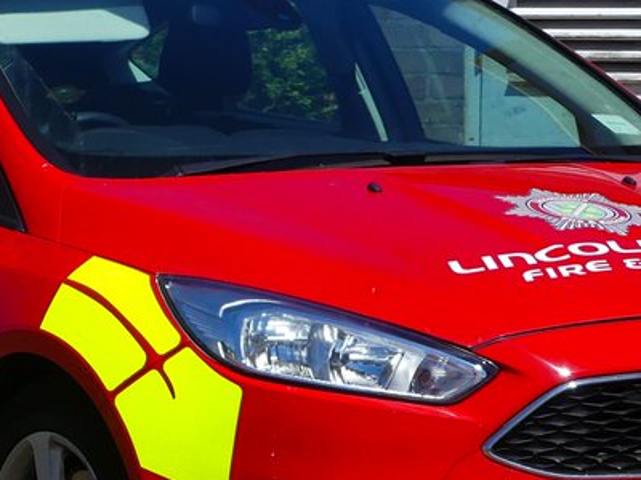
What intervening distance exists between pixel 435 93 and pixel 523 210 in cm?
83

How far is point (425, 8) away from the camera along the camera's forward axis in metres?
6.48

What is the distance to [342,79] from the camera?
6022 mm

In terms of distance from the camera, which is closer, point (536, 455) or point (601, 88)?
point (536, 455)

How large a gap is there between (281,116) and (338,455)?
126 centimetres

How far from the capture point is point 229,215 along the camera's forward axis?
16.9ft

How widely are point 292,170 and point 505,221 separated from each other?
1.68 feet

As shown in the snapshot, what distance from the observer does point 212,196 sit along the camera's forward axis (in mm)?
5273

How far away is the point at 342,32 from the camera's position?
6.17 m

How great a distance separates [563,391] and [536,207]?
694 millimetres

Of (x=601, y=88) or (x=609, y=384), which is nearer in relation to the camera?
(x=609, y=384)

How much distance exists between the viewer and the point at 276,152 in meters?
5.60

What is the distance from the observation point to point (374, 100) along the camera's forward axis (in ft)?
19.6

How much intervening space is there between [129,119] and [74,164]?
265 millimetres

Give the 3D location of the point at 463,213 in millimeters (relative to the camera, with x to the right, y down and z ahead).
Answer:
(269, -49, 5224)

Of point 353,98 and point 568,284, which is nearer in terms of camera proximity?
point 568,284

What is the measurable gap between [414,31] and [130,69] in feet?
2.73

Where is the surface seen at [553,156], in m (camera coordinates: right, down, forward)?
(0.49, -0.18, 5.89)

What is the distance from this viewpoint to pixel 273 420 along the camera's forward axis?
4750 mm

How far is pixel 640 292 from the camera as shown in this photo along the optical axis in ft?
16.1

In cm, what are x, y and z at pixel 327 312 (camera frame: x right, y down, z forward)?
(1, 13, 482)
